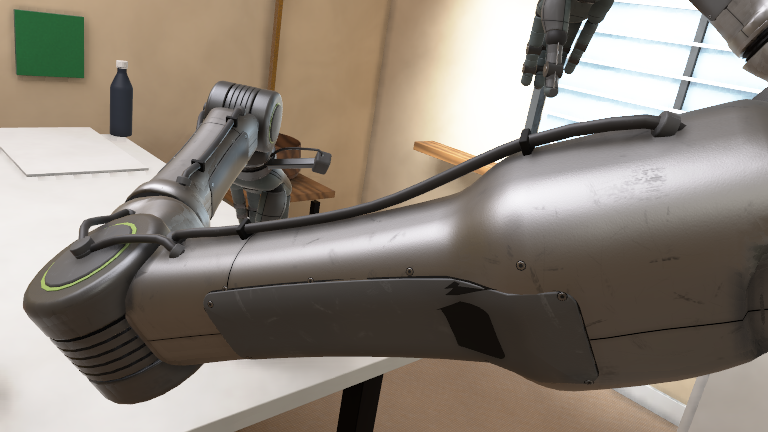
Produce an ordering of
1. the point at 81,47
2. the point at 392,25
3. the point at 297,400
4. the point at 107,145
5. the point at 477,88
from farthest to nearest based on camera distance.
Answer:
1. the point at 392,25
2. the point at 477,88
3. the point at 81,47
4. the point at 107,145
5. the point at 297,400

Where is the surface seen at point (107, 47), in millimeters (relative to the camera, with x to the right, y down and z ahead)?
(-1048, -639, 2278)

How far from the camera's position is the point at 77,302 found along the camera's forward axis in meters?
0.365

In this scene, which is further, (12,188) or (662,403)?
(662,403)

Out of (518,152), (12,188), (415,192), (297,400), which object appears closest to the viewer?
(518,152)

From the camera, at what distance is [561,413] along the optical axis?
2216 millimetres

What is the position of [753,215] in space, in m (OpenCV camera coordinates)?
(0.131, 0.000, 0.213)

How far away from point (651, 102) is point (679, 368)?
6.929ft

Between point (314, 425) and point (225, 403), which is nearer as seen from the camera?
point (225, 403)

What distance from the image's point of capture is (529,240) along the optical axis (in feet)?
0.796

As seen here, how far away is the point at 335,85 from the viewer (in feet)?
10.054

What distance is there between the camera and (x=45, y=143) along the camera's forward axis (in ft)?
5.680

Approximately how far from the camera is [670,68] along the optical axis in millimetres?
2079

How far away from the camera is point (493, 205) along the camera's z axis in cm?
25.9

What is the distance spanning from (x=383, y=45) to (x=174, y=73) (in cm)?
115.8

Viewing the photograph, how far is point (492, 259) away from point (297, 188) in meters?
2.263

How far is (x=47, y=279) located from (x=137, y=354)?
0.078 meters

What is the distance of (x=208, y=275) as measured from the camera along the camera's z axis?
34.9 cm

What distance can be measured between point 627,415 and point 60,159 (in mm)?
2110

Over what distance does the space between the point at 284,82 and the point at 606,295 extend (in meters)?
2.759

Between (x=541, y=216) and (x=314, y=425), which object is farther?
(x=314, y=425)

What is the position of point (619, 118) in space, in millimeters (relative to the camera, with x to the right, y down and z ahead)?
(99, -41, 253)

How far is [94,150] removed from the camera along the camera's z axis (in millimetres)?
1742
